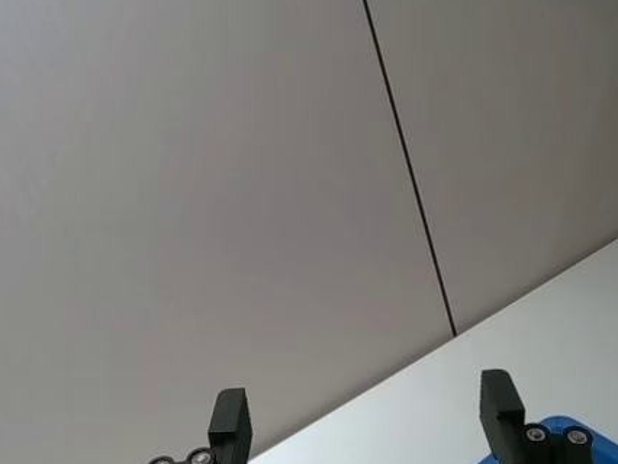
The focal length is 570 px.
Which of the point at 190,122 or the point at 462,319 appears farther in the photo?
the point at 462,319

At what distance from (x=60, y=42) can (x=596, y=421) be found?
48.9 cm

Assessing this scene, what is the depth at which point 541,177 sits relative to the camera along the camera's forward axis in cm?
62.1

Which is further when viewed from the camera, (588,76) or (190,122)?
(588,76)

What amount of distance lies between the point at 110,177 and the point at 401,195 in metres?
0.264

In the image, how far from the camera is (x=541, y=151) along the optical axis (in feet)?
2.015

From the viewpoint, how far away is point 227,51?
18.16 inches

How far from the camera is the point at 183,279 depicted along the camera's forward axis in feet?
1.590

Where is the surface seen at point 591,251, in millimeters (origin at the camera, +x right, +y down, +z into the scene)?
(343, 24, 674)

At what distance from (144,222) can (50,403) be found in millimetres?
157

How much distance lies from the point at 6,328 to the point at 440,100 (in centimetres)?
42.0

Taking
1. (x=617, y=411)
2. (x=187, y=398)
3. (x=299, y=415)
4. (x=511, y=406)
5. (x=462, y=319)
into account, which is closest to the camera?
(x=511, y=406)

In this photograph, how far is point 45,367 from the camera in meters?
0.454

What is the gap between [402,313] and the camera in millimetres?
581

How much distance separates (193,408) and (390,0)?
40.4 cm

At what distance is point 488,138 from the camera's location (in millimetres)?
582

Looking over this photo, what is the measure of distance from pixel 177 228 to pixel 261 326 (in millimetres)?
119

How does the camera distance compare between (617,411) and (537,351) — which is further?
(537,351)

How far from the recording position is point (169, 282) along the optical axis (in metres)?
0.480

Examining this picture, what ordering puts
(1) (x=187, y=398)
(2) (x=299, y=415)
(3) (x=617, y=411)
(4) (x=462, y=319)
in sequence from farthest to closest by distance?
(4) (x=462, y=319) > (2) (x=299, y=415) > (1) (x=187, y=398) > (3) (x=617, y=411)

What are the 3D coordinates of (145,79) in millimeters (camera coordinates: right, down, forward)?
(-125, -118, 442)

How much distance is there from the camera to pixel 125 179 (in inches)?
17.73

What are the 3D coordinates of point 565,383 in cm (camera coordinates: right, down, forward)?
(21.9, 13.0, 48.0)
